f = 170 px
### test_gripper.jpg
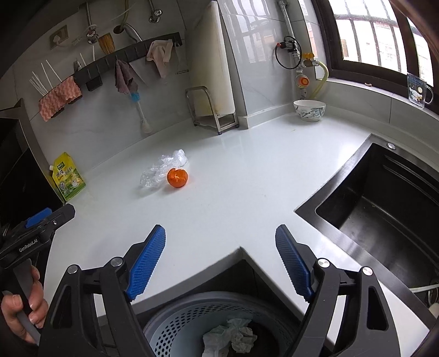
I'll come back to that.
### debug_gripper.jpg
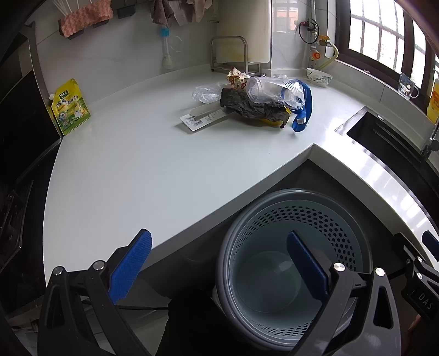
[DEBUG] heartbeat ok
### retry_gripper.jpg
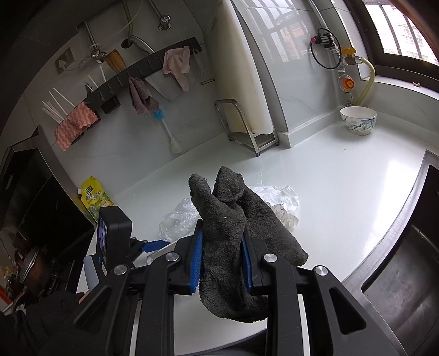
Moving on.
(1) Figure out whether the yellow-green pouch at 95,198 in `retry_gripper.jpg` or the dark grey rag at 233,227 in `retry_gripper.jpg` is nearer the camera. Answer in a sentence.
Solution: The dark grey rag is closer.
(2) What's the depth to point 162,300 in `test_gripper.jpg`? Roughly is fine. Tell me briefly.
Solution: 19 centimeters.
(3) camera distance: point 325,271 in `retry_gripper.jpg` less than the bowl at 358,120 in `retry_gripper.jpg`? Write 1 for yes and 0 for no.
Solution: 1
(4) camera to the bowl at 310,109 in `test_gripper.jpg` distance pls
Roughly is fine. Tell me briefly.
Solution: About 44 centimeters.
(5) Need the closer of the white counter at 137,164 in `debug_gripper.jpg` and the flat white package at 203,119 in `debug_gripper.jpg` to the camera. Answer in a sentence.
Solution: The white counter is the nearer one.
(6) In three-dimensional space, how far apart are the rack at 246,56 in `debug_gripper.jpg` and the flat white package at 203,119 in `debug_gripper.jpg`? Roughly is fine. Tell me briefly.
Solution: 37 centimeters
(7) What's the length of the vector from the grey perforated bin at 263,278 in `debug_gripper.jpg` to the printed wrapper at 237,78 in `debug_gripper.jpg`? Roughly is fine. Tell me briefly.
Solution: 50 centimeters or so.
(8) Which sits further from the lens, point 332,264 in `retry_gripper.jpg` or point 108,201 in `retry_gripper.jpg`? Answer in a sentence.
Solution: The more distant is point 108,201 in `retry_gripper.jpg`.
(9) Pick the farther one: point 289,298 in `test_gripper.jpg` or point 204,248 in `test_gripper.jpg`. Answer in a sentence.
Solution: Point 204,248 in `test_gripper.jpg` is more distant.
